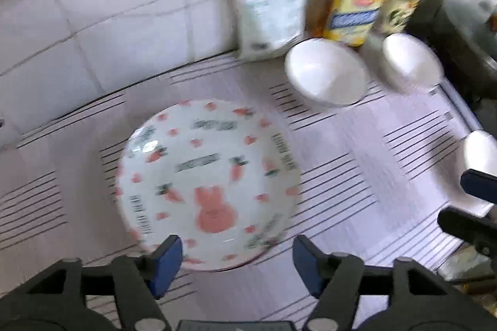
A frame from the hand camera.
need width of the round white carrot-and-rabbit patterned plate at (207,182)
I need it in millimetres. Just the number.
206

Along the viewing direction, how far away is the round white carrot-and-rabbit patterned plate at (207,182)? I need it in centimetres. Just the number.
34.5

